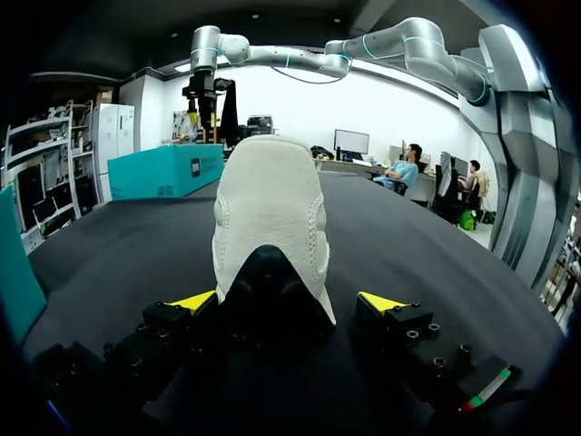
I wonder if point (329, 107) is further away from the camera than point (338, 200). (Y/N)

Y.

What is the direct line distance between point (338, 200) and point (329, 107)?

Best guess: 120.4 inches.

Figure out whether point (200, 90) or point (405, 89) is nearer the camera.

That would be point (200, 90).

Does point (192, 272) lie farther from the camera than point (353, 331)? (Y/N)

Y.

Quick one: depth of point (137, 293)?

The camera is 5.1 inches from point (137, 293).

